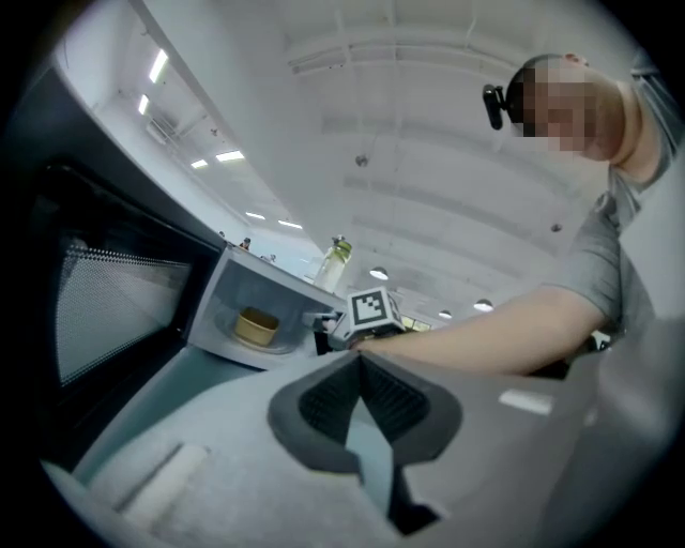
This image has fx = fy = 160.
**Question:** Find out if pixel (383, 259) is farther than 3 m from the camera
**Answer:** Yes

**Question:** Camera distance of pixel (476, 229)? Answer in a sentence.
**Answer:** That's 3.40 m.

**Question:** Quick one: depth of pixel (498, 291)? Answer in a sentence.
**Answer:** That's 4.91 m.

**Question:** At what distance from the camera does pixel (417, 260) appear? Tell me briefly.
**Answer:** Maybe 5.52 m.

